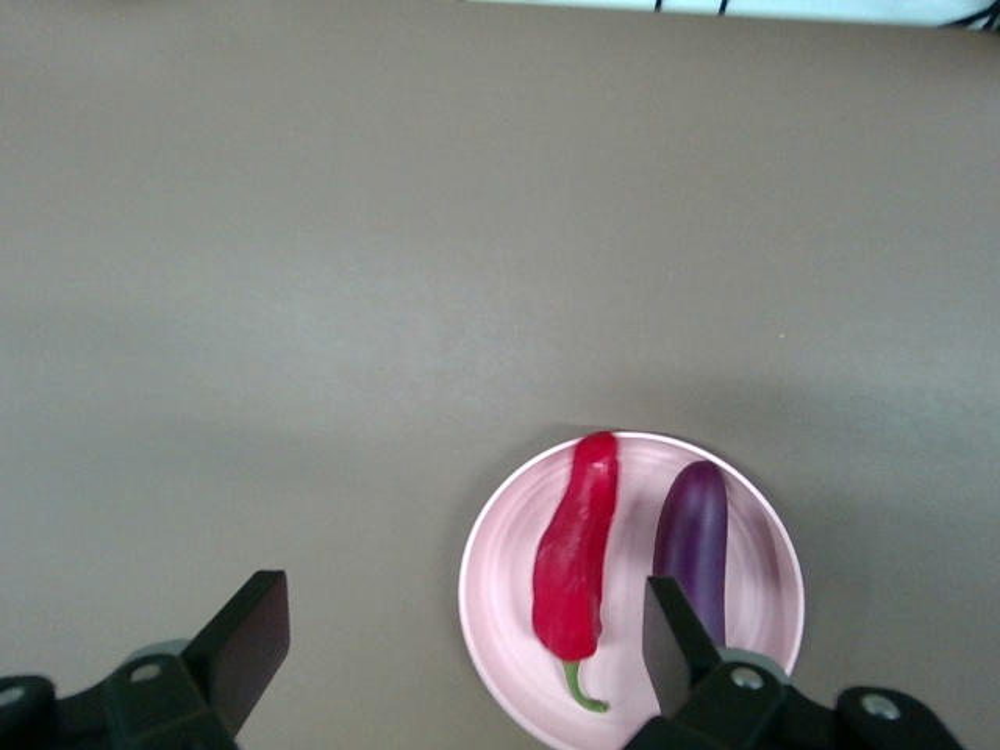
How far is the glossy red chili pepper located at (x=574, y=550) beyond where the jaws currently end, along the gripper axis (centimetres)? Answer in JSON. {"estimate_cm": 18.1}
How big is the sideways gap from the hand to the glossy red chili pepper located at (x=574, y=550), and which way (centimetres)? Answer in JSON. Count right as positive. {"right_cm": 5.0}
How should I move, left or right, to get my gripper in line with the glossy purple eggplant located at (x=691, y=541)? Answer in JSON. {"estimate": "right"}
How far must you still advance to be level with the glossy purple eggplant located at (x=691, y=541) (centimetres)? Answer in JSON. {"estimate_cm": 16.0}
